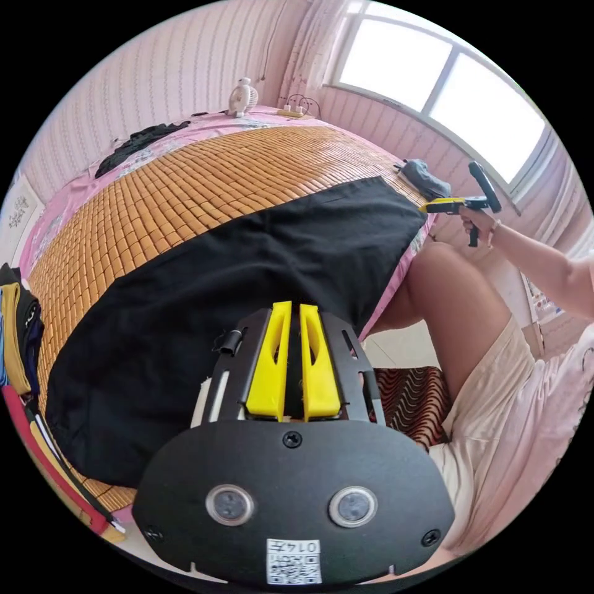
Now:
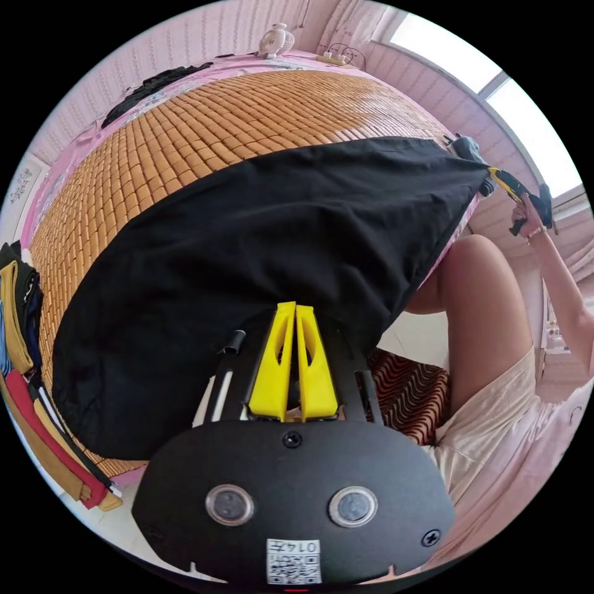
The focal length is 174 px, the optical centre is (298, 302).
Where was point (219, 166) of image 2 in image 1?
[210, 221]
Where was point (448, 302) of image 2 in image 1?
[421, 309]
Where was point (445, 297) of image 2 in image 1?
[418, 305]
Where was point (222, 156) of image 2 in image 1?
[211, 214]
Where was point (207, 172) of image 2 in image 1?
[201, 228]
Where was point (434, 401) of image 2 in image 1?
[433, 396]
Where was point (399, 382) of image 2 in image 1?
[396, 390]
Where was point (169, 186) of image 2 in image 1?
[169, 238]
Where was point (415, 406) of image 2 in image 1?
[416, 406]
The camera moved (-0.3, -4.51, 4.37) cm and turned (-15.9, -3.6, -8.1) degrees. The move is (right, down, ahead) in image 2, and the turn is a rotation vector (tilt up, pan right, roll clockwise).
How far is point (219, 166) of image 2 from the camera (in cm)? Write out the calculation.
Match in image 1: (210, 221)
Lens distortion: too large to triangulate
Estimated depth ≈ 22.4 cm
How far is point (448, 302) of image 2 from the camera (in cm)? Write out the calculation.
Match in image 1: (421, 309)
Lens distortion: too large to triangulate
Estimated depth ≈ 31.8 cm
